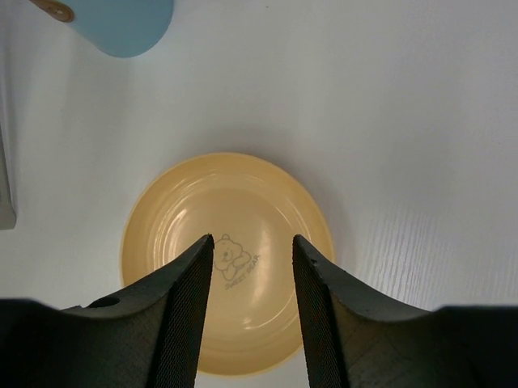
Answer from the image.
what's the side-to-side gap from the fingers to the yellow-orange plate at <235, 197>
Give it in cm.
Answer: 1.8 cm left
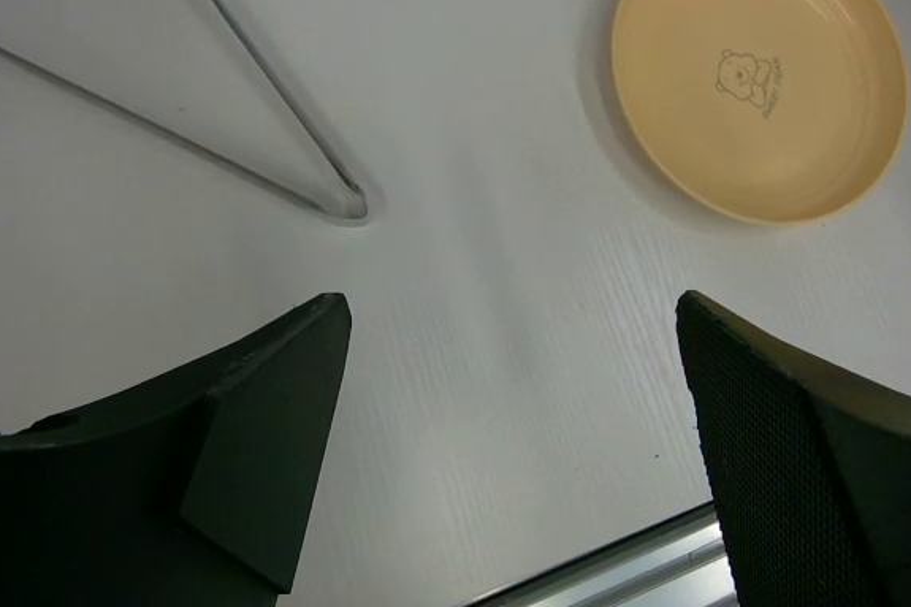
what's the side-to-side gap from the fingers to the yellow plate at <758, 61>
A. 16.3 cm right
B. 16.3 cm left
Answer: A
